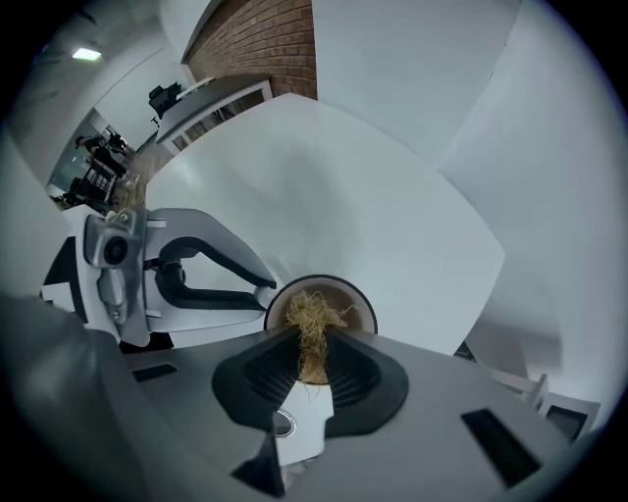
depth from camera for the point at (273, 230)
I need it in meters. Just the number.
0.221
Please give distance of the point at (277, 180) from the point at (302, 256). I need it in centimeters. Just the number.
15.2
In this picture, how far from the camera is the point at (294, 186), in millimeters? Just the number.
243
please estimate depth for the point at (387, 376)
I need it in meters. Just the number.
0.044
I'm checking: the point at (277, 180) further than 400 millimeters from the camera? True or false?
false
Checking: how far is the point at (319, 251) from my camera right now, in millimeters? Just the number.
206
